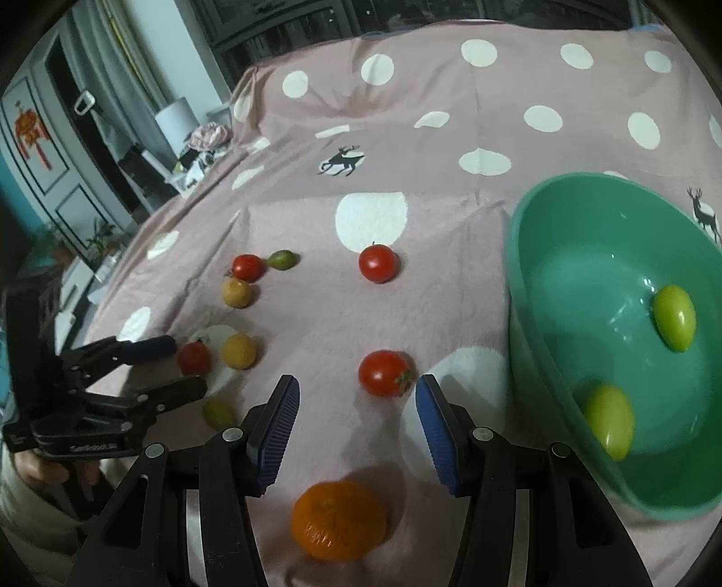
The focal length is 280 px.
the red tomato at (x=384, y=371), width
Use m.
~0.030 meters.
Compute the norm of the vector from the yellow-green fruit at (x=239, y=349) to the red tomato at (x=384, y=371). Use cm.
~10.9 centimeters.
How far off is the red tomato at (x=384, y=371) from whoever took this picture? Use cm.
~14.7 centimeters.
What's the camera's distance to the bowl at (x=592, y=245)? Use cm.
~15.1 centimeters.
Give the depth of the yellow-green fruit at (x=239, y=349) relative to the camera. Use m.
~0.189 meters.
